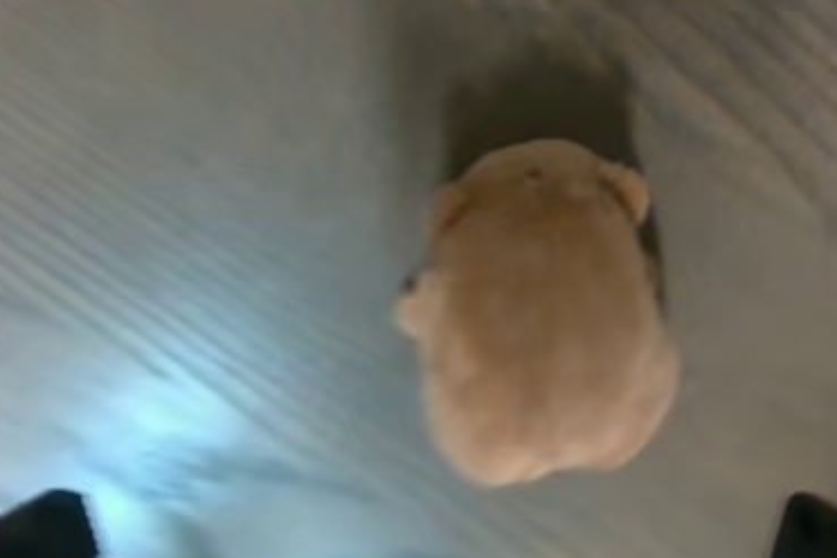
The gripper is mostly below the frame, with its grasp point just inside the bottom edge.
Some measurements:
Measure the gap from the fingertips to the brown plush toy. 11.2cm
